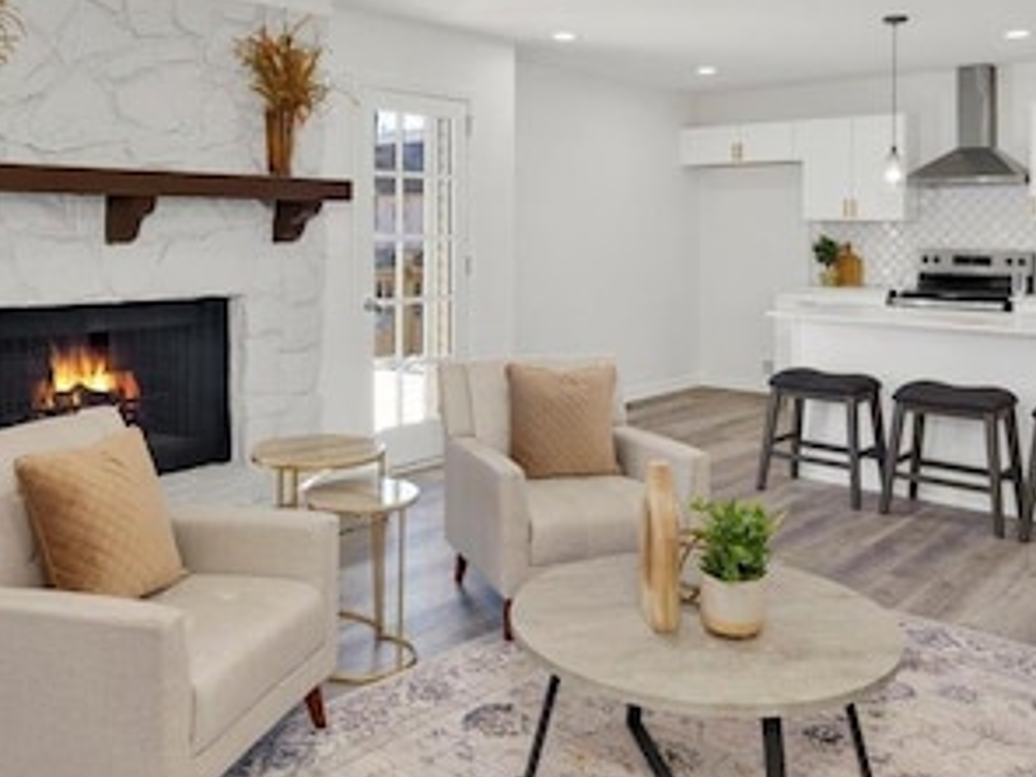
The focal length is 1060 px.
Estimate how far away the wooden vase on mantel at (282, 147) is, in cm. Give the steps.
Edge pixels: (282, 109), (282, 177)
Physical size: about 32.4 cm
Apparent size = 177 - 109 = 68 px
Distance = focal length * physical size / apparent size = 1060 * 32.4 / 68 = 505.1 cm
